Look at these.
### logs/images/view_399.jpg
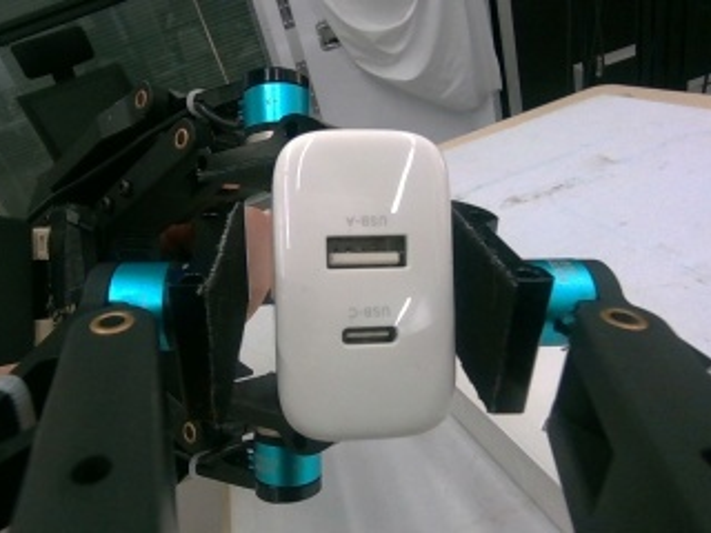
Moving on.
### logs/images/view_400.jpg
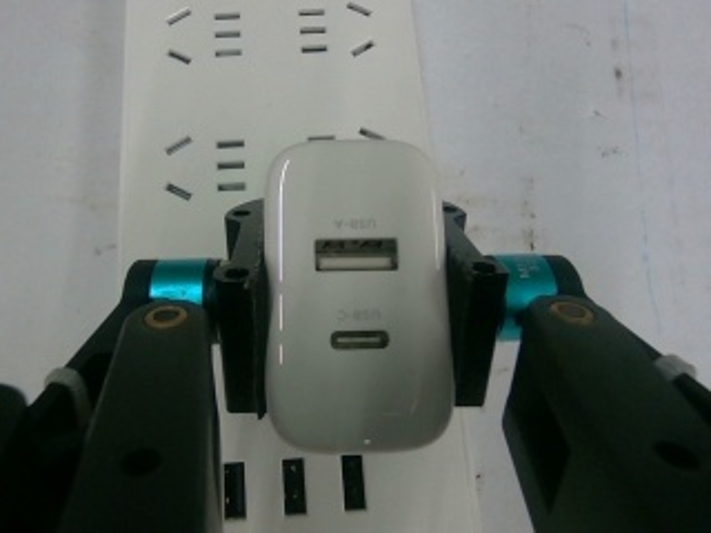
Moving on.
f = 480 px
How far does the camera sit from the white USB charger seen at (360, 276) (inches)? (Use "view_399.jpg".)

4 inches.

